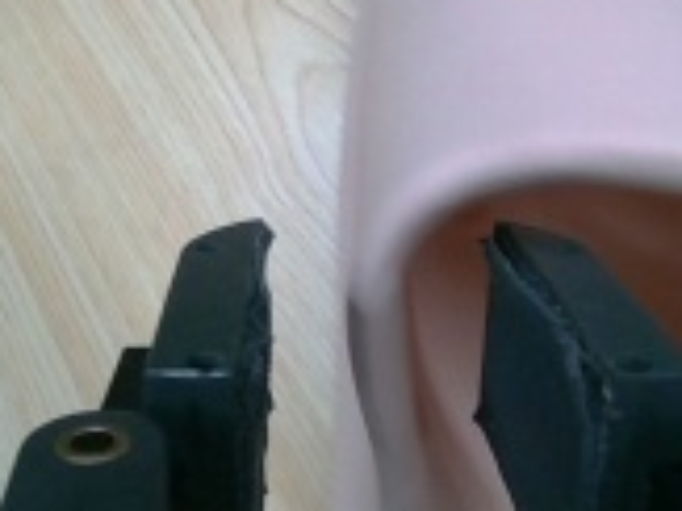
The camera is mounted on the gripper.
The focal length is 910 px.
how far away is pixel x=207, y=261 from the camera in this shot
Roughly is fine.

9 centimetres

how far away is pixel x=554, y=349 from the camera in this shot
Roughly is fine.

8 centimetres

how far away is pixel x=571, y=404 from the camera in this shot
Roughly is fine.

8 centimetres

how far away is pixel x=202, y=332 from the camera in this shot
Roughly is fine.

8 centimetres

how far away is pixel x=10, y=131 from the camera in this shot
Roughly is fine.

20 centimetres

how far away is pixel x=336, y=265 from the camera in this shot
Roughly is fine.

18 centimetres

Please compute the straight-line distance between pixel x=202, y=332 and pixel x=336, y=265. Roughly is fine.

10 centimetres

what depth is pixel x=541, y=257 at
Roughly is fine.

10 centimetres

